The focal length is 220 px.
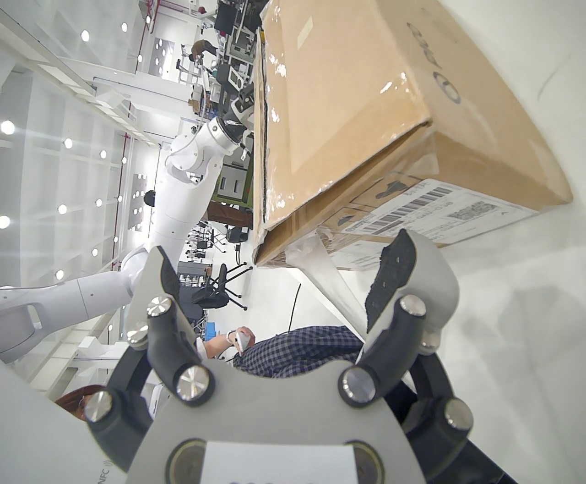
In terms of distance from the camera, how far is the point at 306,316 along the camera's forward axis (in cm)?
157.0

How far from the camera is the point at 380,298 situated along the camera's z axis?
0.085 m

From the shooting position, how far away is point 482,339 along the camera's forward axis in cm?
17.6

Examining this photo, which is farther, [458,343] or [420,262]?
[458,343]

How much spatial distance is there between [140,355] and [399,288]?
3.75 inches

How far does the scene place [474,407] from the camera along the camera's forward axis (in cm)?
17.2

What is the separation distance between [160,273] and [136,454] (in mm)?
66

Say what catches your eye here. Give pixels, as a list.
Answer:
- box (347, 91)

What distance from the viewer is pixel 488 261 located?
0.586 ft

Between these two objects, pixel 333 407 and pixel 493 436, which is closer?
pixel 333 407

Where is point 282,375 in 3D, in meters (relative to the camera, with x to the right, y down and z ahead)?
(-0.008, 0.466, 0.693)

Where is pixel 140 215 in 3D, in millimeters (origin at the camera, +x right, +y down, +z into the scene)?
(-3922, -437, 5844)

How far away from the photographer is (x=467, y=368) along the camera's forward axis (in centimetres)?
18.3

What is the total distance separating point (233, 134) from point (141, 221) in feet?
21.777

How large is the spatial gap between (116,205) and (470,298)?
721.8 cm

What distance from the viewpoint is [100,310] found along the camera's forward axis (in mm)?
456

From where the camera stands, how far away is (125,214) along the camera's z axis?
5.748 metres

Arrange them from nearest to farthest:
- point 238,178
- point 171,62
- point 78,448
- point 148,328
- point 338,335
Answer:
point 148,328 → point 78,448 → point 338,335 → point 238,178 → point 171,62
